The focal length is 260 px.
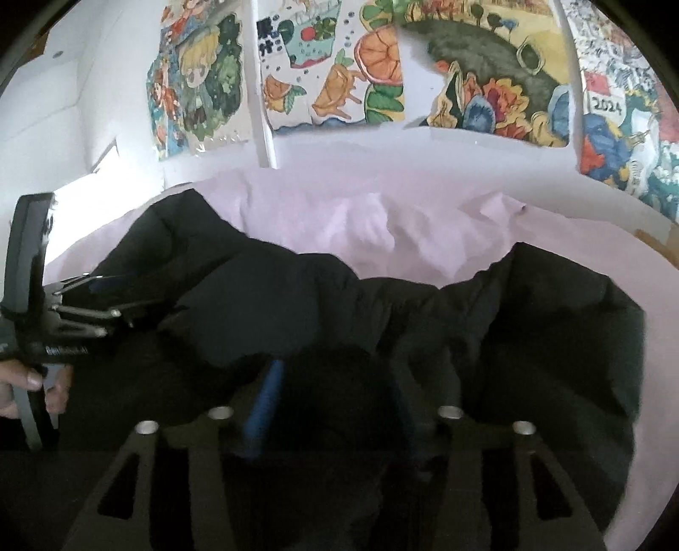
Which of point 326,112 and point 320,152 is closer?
point 326,112

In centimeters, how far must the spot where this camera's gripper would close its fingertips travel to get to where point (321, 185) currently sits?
26.1

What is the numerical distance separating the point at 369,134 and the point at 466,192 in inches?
7.53

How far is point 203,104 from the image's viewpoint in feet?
1.462

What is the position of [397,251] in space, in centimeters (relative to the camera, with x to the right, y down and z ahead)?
(5.8, -3.7, 23.7)

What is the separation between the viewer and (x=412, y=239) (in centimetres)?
24.0

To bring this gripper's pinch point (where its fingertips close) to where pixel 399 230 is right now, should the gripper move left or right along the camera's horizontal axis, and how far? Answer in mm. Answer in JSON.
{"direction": "right", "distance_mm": 63}

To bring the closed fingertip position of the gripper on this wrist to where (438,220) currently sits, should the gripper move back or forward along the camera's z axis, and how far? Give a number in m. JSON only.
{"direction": "forward", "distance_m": 0.118}

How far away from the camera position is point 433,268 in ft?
0.708

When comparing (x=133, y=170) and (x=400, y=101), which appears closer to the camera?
(x=400, y=101)

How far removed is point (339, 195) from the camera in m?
0.301

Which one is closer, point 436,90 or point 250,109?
point 436,90

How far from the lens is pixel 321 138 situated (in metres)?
0.404

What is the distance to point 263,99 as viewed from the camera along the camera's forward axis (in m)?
0.390

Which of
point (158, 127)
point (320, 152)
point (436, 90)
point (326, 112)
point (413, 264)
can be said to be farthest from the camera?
point (158, 127)

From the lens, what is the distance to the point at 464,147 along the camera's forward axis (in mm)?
309

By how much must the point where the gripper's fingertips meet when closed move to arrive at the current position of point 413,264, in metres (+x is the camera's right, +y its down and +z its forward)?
(0.068, -0.060, 0.094)

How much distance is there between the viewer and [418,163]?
1.185 feet

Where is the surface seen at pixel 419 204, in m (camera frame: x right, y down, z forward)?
(0.095, -0.099, 0.273)

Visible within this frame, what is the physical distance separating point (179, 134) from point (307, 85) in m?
0.449

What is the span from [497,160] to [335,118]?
269mm

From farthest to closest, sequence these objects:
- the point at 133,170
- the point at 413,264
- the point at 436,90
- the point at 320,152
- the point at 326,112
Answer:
the point at 133,170
the point at 320,152
the point at 326,112
the point at 436,90
the point at 413,264

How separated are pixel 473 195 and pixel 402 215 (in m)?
0.108

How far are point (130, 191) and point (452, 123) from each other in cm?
135.0

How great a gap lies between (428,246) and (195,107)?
25.78 inches

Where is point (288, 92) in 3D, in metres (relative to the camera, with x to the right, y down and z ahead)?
(-0.085, -0.360, 0.361)

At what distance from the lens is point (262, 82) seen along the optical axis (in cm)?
36.5
